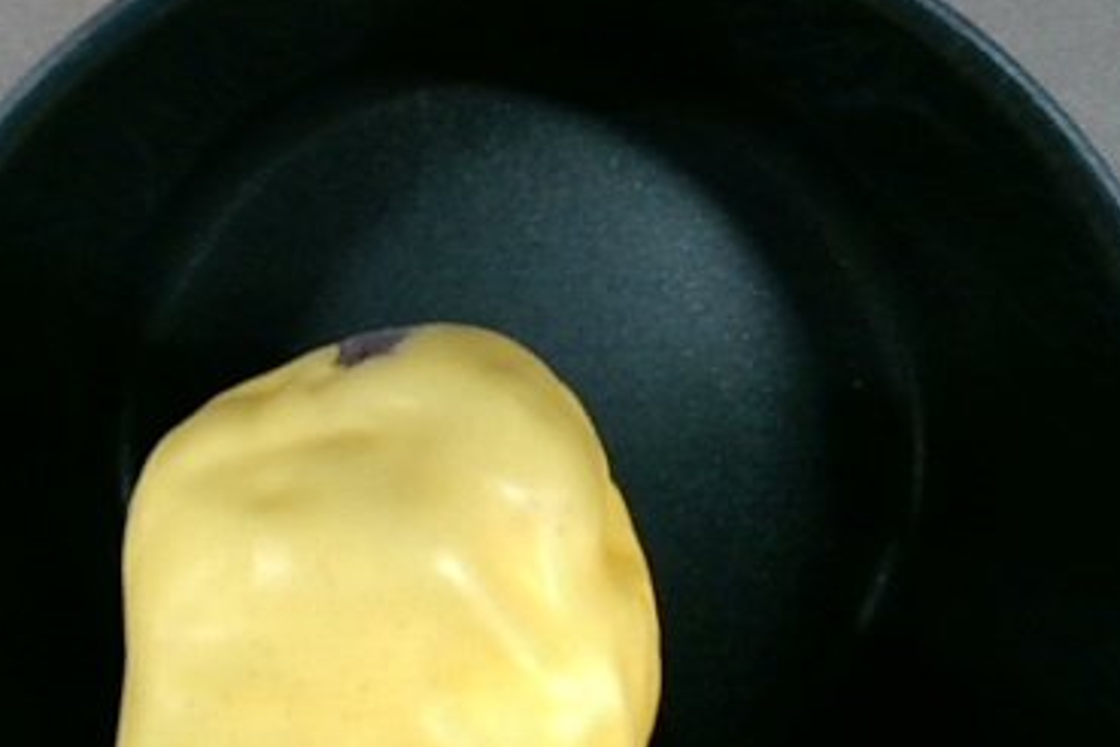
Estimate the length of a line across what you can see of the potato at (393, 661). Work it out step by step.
True span: about 5.2 cm
Endpoints: (125, 661), (660, 661)
Span in the image = 660 - 125 = 535 px
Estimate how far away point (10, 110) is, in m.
0.15
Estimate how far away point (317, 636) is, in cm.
10.5
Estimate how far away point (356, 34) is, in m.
0.19
